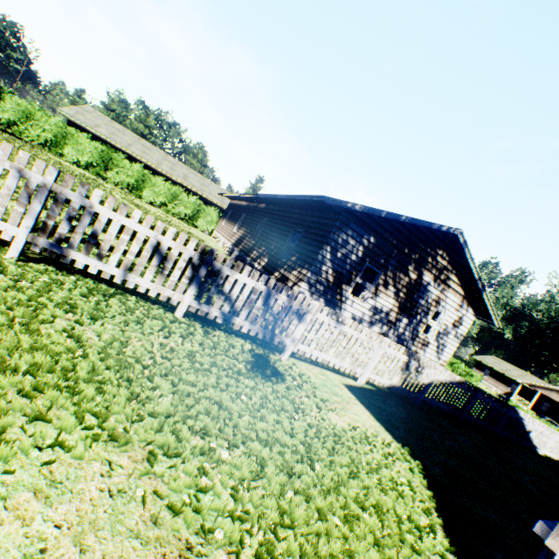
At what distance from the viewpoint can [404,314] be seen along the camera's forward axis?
41.8 feet

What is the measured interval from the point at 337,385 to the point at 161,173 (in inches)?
1191

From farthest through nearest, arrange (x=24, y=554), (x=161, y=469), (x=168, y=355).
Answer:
(x=168, y=355) → (x=161, y=469) → (x=24, y=554)

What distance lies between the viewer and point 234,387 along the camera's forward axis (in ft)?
12.4

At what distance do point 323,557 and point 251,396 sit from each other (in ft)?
6.23

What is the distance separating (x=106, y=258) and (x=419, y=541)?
6988 millimetres

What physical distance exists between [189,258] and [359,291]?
14.9m

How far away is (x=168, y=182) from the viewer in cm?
2852

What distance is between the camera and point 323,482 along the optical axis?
302 centimetres

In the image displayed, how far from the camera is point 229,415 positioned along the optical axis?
10.5 feet

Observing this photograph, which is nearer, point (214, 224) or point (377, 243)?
point (377, 243)

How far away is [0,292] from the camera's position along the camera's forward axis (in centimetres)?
306

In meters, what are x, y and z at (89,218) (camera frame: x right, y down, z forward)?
(-2.88, -0.92, 4.24)

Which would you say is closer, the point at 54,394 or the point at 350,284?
the point at 54,394

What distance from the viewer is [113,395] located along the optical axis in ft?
8.50

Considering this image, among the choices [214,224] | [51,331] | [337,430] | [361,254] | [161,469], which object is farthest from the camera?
[214,224]

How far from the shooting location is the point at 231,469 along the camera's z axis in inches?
98.3

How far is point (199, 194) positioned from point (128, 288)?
28.8m

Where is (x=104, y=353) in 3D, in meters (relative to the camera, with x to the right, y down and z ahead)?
(-1.91, 0.81, 3.05)

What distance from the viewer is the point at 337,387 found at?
622 cm

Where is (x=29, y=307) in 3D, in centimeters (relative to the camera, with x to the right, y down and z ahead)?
(-284, 31, 317)

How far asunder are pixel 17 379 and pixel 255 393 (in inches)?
101

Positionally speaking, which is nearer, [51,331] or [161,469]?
[161,469]
